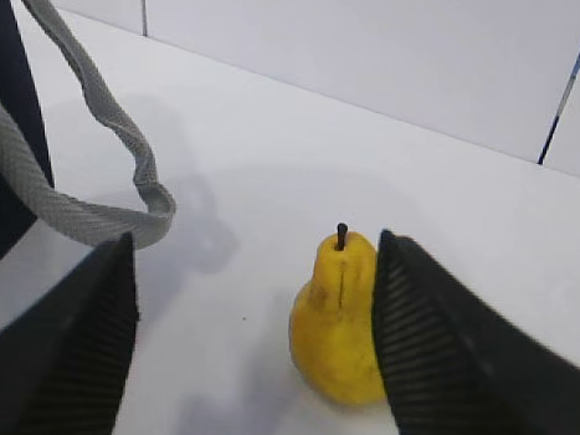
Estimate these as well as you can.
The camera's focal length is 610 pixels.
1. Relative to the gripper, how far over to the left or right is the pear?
Maybe 1.6 inches to the right.
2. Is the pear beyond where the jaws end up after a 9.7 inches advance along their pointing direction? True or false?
false
